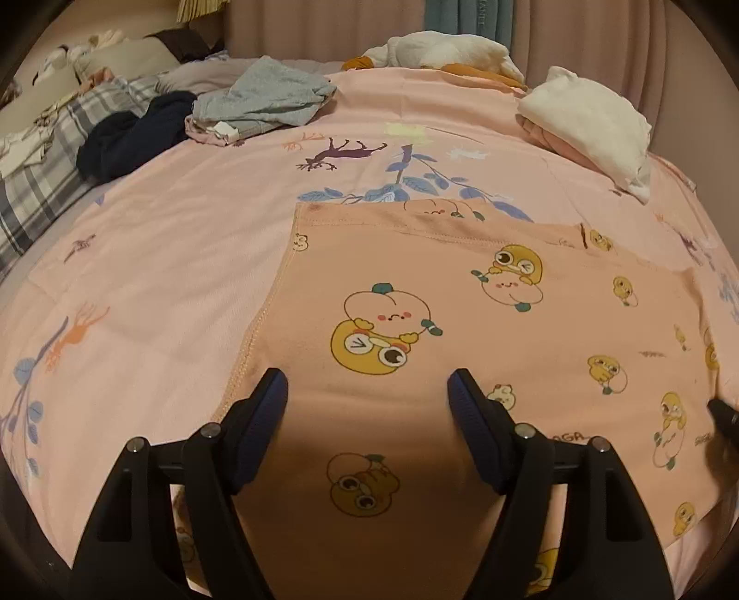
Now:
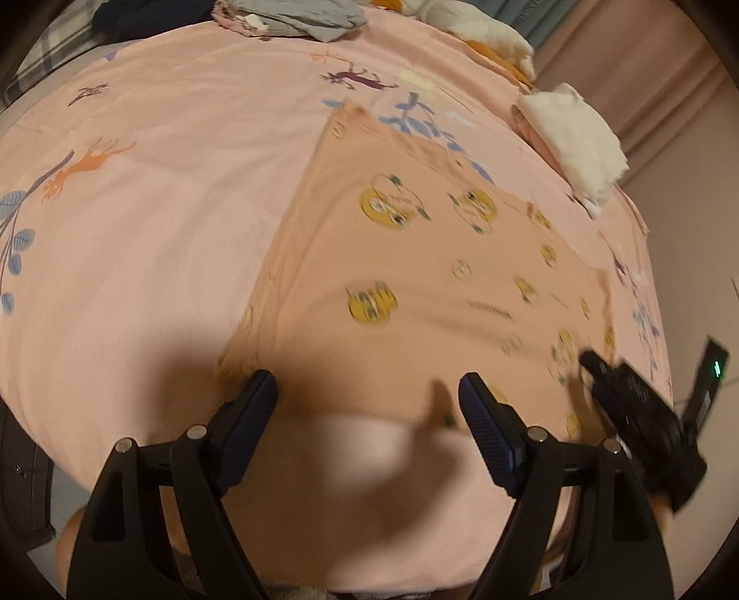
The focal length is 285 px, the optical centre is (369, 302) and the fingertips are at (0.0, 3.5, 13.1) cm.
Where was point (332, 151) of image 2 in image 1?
[296, 270]
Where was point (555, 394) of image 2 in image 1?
[666, 485]
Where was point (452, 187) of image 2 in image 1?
[474, 255]
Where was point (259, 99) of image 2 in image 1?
[226, 220]
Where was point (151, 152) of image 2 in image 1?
[121, 319]
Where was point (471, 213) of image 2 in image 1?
[508, 285]
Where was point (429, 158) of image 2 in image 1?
[431, 226]
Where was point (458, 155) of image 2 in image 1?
[474, 203]
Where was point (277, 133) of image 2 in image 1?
[243, 259]
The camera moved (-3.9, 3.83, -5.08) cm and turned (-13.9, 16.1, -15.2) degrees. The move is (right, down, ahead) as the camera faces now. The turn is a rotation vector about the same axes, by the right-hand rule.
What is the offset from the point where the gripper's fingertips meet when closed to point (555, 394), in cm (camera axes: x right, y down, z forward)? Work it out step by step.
In image 1: (666, 485)
Lens distortion: too large to triangulate
Estimated depth ≈ 16.8 cm
Right of the camera ≈ 13.7 cm
Down from the camera ≈ 6.7 cm
Offset = (right, down, depth) - fingertips = (13.7, 6.7, 16.8) - (0.0, 3.5, 13.1) = (13.7, 3.2, 3.7) cm
If I closed now, would that point be between the fingertips? no
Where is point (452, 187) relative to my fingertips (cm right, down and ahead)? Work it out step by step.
In image 1: (474, 255)
Lens distortion: small
With the camera's turn undone = (474, 255) rotated by (13.9, -16.1, 15.2) degrees = (411, 205)
Parallax in x = 411 - 452 = -41 px
Pixels from centre = 411 - 369 = 42 px
Depth = (focal length · move right - pixels from centre · move ahead) / parallax = (285 · (-3.9) - 42 · (-5.08)) / (-41) = (-1111.5 - (-213.36)) / (-41) = -898.14 / (-41) = 21.9 cm
Right of the camera ≈ 7.0 cm
Down from the camera ≈ -9.8 cm
Offset = (right, down, depth) - fingertips = (7.0, -9.8, 21.9) - (0.0, 3.5, 13.1) = (7.0, -13.3, 8.8) cm
If I closed now, would that point be between the fingertips? no
